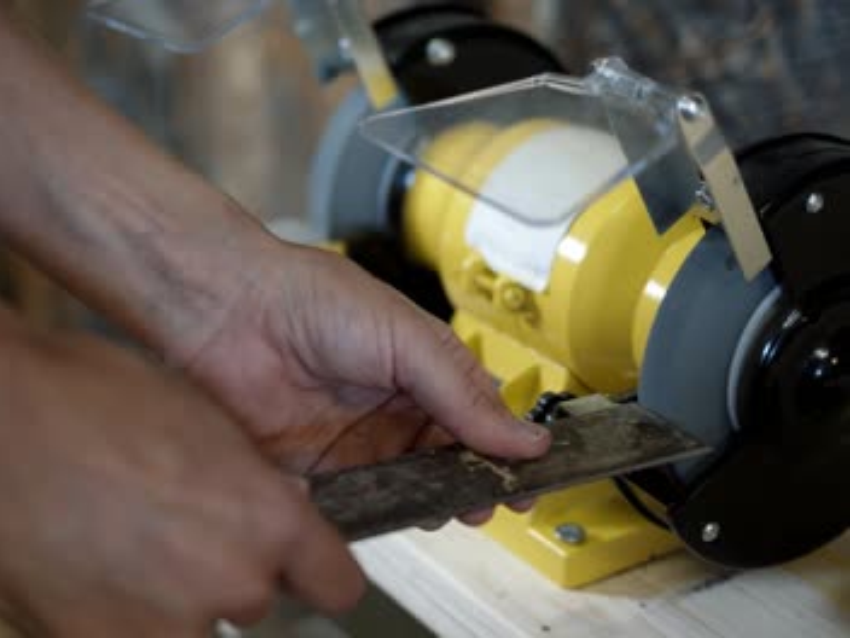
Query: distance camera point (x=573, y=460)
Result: 72.1 cm
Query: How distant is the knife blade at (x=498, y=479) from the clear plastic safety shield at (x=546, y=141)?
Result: 18.2 cm
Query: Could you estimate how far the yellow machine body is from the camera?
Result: 81.1 cm
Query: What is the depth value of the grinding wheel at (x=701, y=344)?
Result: 74.7 cm
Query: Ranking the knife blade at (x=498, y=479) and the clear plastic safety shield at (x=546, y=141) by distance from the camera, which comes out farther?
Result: The clear plastic safety shield
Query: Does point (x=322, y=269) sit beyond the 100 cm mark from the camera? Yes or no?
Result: No
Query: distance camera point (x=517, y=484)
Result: 70.4 cm
